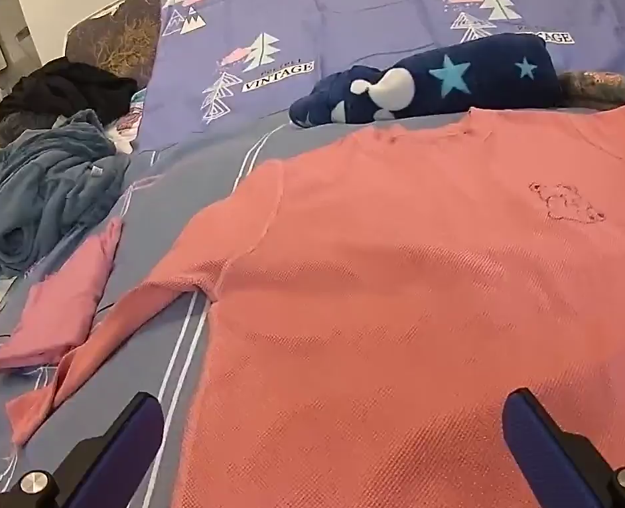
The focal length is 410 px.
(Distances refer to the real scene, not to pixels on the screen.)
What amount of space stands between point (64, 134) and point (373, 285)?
87.6 centimetres

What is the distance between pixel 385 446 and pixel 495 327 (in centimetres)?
8.3

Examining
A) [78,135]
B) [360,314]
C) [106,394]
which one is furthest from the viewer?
[78,135]

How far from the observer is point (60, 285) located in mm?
547

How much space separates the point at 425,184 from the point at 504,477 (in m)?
0.225

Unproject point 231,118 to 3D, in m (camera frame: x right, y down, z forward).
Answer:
(-0.168, -0.280, 0.804)

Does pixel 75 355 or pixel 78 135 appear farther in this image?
pixel 78 135

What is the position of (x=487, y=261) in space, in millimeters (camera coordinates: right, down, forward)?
(103, 4, 226)

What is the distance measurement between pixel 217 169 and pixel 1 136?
0.940 meters

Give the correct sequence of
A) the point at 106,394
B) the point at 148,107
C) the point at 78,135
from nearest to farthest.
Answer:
the point at 106,394 < the point at 78,135 < the point at 148,107

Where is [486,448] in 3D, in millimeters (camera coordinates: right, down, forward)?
(72, 80, 145)

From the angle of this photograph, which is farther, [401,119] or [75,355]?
[401,119]

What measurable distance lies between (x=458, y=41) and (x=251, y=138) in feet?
1.613

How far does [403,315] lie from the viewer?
8.48 inches

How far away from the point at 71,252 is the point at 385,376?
0.721 metres

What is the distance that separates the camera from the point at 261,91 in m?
0.824

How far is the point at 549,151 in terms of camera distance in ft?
1.014

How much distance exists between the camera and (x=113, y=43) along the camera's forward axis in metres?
1.122

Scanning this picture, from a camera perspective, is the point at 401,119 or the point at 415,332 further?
the point at 401,119

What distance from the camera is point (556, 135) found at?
1.078 feet

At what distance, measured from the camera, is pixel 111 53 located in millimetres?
1122

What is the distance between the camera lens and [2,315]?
577 mm

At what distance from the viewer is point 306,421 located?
181mm
